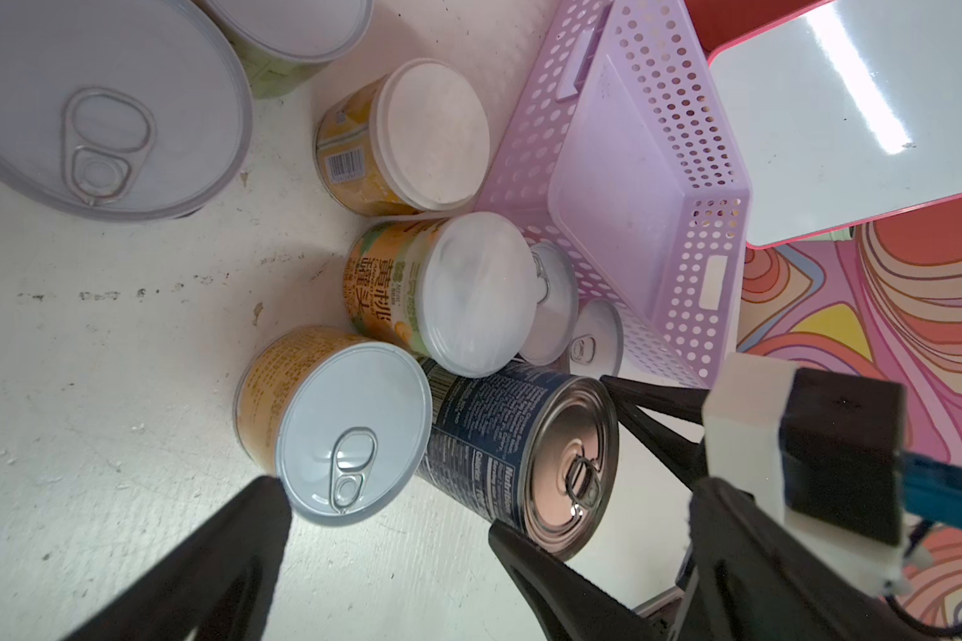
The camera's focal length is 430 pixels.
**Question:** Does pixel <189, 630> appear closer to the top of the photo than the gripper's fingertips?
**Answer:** no

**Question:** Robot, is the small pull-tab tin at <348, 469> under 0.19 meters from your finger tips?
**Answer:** yes

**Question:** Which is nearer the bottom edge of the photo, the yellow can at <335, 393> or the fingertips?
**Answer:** the fingertips

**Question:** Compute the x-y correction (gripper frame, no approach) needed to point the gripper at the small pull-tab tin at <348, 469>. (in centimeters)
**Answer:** 6.1 centimeters to the left and 7.3 centimeters down

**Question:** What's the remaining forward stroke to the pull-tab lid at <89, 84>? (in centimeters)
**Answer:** approx. 7.4 centimeters

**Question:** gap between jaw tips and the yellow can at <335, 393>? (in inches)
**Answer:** approx. 4.3 inches

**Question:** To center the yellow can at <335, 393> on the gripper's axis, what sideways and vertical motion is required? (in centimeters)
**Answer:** 6.5 centimeters to the left and 4.1 centimeters down

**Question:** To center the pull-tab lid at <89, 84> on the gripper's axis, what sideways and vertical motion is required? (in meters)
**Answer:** 0.119 meters to the left and 0.075 meters up

